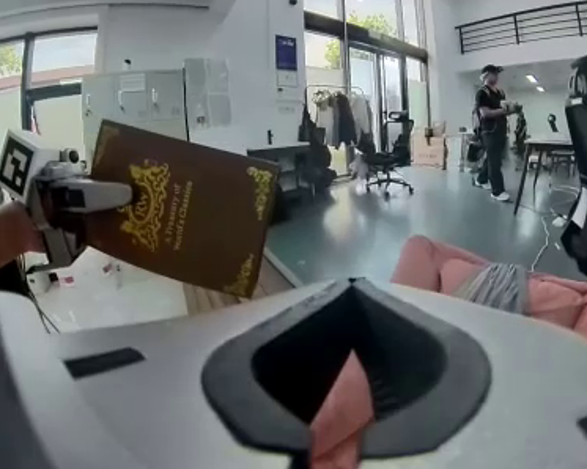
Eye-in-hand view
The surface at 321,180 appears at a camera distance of 3.21 m.
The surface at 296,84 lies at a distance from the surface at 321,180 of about 1.35 m.
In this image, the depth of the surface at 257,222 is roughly 0.23 m.
